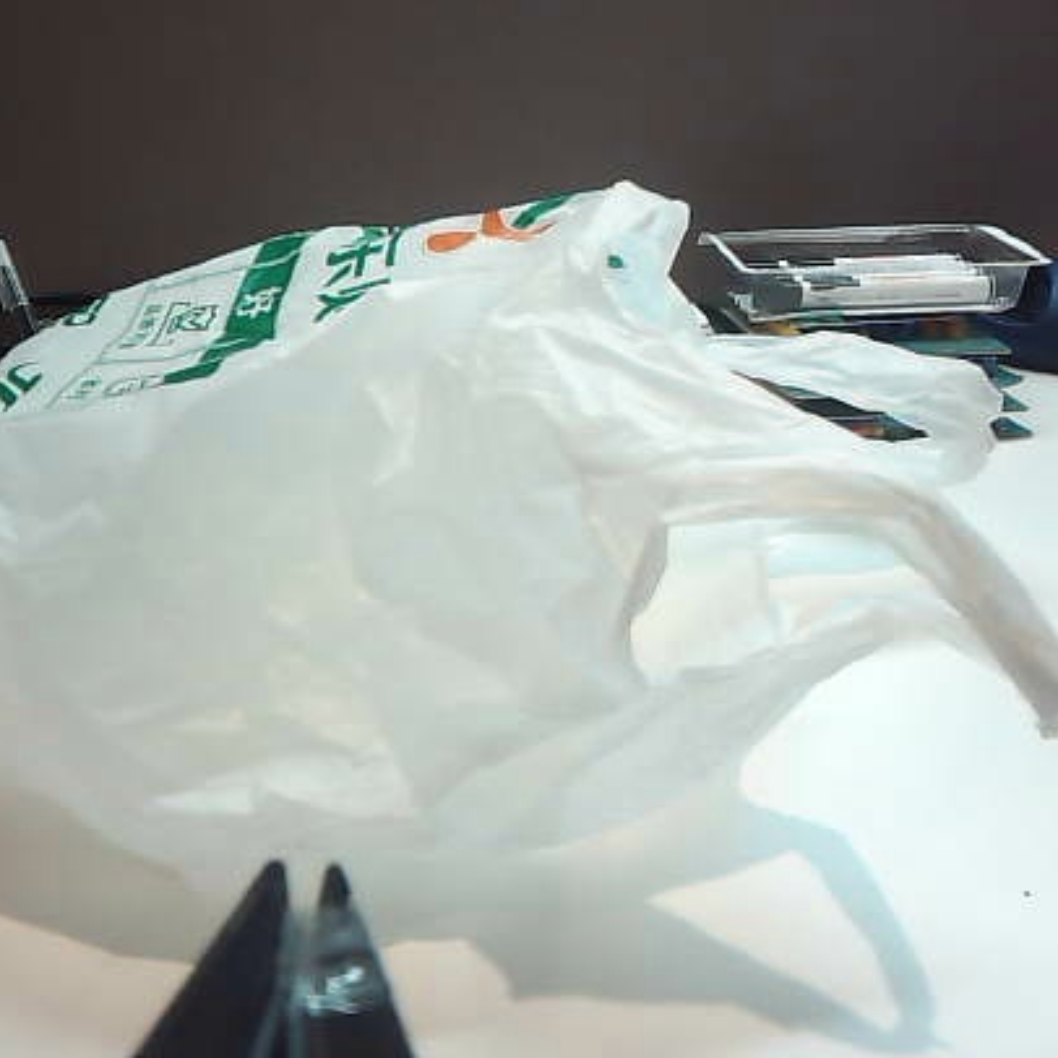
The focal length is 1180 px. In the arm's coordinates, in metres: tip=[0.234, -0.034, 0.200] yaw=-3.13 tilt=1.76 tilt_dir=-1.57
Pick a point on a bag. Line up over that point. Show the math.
Bag: at (394, 564)
Where the gripper would land: below the picture
Gap right in the picture: about -0.003 m
Gap up in the picture: about 0.208 m
Picture right, in the arm's axes = (cos(yaw), sin(yaw)) = (cos(-3.13), sin(-3.13)) = (-1.000, -0.012)
Picture up, in the arm's axes = (-sin(yaw), cos(yaw)) = (0.012, -1.000)
Move = gap right * picture right + gap up * picture up = -0.003 * (-1.000, -0.012) + 0.208 * (0.012, -1.000) = (0.005, -0.208) m
Goal = tip + move = (0.234, -0.034) + (0.005, -0.208) = (0.239, -0.242) m
Length of the move = sqrt(0.005^2 + (-0.208)^2) = 0.208 m
Already lined up (within 0.02 m)? 0.208 >= 0.02, so no
